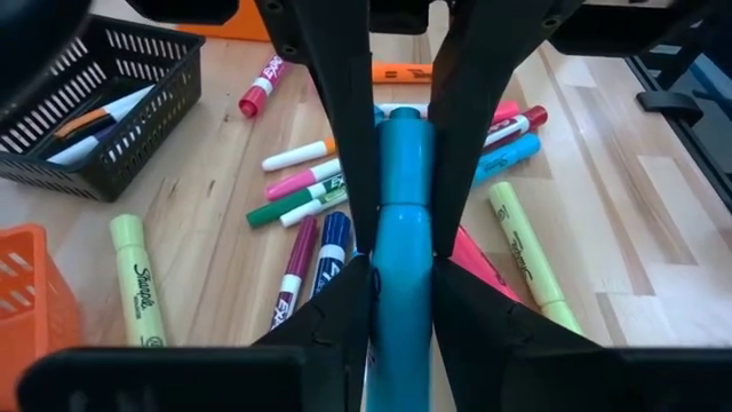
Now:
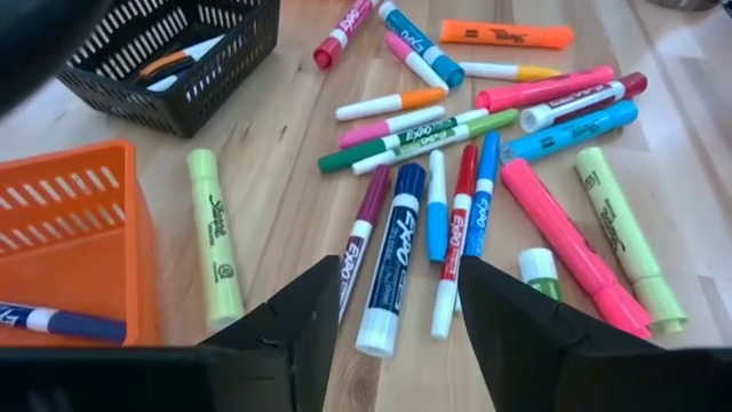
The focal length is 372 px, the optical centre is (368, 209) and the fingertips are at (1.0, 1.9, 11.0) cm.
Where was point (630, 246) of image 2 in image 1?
[536, 275]
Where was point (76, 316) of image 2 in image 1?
out of view
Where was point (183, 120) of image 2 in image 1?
[104, 187]
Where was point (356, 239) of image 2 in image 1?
[285, 295]
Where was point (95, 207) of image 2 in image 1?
[6, 292]
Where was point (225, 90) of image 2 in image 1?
[148, 150]
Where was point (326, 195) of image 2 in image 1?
[256, 250]
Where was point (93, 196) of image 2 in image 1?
[3, 281]
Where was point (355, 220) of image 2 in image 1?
[284, 275]
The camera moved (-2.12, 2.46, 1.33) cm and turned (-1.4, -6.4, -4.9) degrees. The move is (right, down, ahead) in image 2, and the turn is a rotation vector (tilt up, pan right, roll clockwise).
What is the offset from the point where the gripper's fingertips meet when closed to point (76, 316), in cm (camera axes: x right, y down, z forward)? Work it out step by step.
Same point in image 1: out of view, so can't triangulate
Depth by eye ≈ 17.8 cm
Right of the camera ≈ -14.2 cm
Down from the camera ≈ 5.2 cm
Offset = (right, down, depth) - fingertips = (-14.2, 5.2, 17.8) - (1.0, 1.9, 11.0) = (-15.2, 3.3, 6.8) cm
Is that point where the fingertips would close? no
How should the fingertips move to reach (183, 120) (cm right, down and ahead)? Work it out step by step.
Same point in image 1: (104, 187)
Lens distortion: small
With the camera's turn undone = (104, 187) rotated by (1.4, 6.4, 4.9) degrees = (165, 160)
Disparity in y = 160 - 120 = 40 px
Pixels from centre = 160 - 209 = -49 px
Depth = (focal length × move down - pixels from centre × move ahead) / disparity = (372 × 2.46 - (-49) × 1.33) / 40 = (915.12 - (-65.17)) / 40 = 980.29 / 40 = 24.5 cm
Right of the camera = (x - centre x) × depth / focal length = (183 - 368) × 24.5 / 372 = -12.2 cm
Down from the camera = (y - centre y) × depth / focal length = (120 - 209) × 24.5 / 372 = -5.9 cm
Offset = (right, down, depth) - fingertips = (-12.2, -5.9, 24.5) - (1.0, 1.9, 11.0) = (-13.2, -7.8, 13.5) cm
Is that point where the fingertips would close? no
